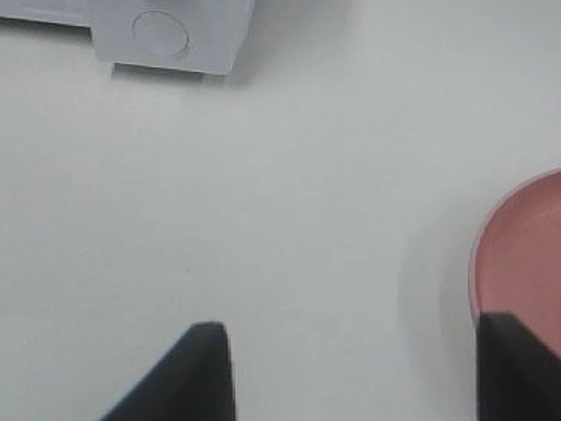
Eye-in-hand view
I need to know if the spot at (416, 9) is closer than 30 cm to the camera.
Nope
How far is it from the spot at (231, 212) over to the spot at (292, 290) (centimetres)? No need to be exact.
7 cm
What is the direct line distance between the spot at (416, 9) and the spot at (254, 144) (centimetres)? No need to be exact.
20 cm
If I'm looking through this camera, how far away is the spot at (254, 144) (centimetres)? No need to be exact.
50 cm
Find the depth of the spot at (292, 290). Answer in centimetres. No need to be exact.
43 cm
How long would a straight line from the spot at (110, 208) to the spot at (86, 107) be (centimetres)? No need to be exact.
9 cm
